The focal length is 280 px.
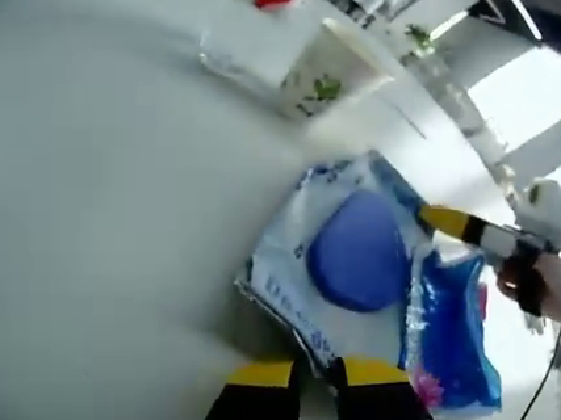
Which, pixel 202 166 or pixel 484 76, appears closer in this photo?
pixel 202 166

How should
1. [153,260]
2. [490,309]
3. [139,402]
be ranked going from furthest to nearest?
[490,309] → [153,260] → [139,402]

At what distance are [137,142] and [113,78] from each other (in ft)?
0.201

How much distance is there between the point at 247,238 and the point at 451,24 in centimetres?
627.9

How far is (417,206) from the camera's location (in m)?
0.248

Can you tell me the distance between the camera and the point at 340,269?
6.15 inches

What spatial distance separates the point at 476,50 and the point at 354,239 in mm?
5476

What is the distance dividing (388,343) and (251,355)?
9.1 centimetres

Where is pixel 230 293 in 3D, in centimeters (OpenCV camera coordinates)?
(-2.4, 3.8, 12.5)

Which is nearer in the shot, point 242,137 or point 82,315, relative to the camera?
point 82,315

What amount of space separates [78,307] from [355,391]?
0.353ft

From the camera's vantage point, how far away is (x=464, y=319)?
154mm

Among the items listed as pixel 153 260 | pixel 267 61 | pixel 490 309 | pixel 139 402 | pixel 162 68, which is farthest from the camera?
pixel 490 309

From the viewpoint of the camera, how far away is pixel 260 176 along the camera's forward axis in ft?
0.571

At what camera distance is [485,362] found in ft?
0.415

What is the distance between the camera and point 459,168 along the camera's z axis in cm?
56.9

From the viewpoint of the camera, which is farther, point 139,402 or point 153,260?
point 153,260

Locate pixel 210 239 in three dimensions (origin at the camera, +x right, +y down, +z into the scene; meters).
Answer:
(-0.034, 0.014, 0.134)

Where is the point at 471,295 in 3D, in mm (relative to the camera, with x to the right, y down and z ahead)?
(142, 62, 166)

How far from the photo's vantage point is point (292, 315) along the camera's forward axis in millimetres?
123

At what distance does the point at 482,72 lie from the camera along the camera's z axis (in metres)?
3.155

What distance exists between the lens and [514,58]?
2643 mm

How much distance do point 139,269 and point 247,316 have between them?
0.054 meters
